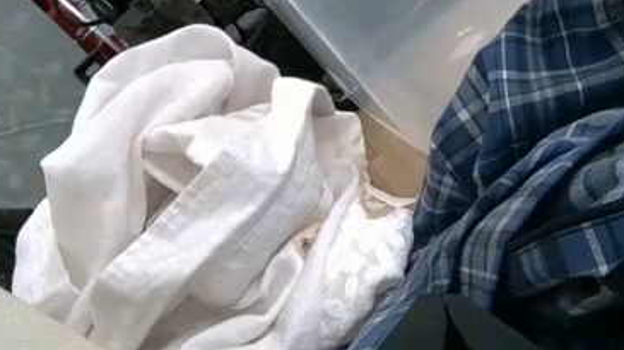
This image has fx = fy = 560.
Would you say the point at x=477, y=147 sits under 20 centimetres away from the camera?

no

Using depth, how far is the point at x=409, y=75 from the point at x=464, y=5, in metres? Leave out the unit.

0.058

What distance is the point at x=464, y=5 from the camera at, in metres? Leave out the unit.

0.366

